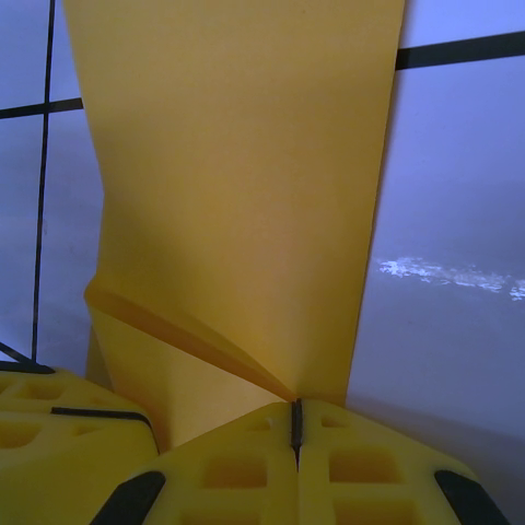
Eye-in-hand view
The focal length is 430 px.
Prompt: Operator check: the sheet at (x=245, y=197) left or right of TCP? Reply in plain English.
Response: Left, I think.

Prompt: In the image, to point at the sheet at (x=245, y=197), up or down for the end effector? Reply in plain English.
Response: Up.

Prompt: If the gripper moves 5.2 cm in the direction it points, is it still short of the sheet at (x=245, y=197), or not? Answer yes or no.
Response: No.

